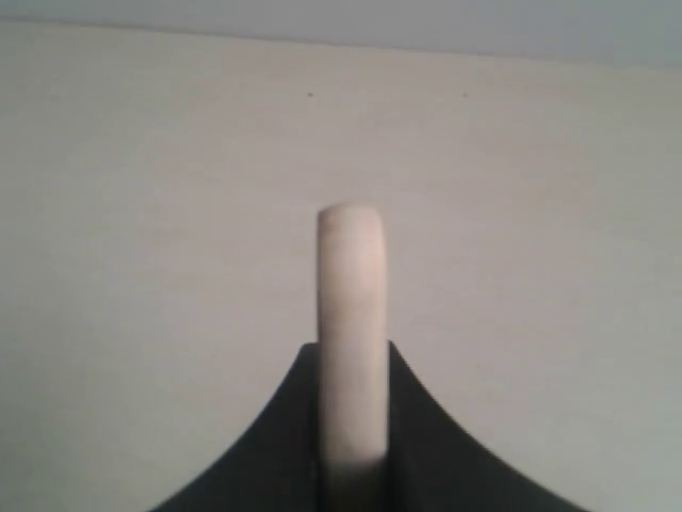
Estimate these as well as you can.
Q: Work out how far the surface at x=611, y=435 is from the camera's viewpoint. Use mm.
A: about 251 millimeters
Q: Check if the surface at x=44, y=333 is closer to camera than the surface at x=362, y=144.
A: yes
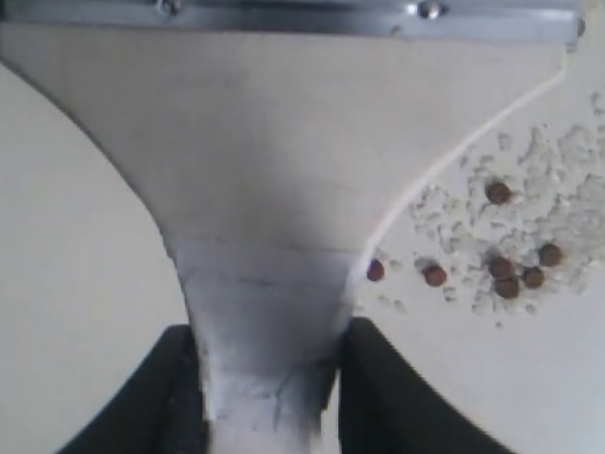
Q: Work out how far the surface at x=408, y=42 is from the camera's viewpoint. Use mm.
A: about 98 millimeters
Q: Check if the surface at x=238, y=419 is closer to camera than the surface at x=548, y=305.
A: yes
